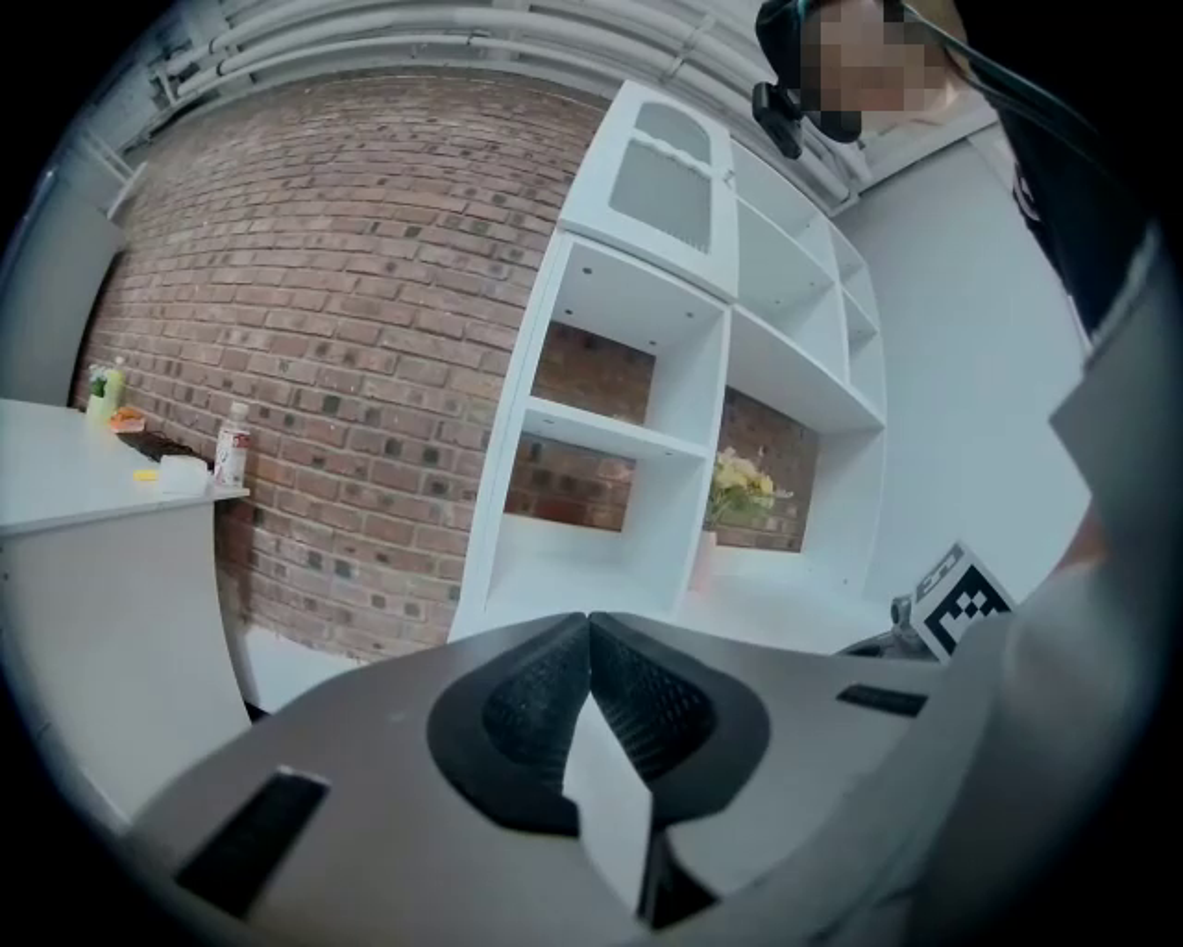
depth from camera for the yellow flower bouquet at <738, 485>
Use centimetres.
52.9 cm.
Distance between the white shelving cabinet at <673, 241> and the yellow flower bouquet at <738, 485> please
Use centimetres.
45.6 cm.
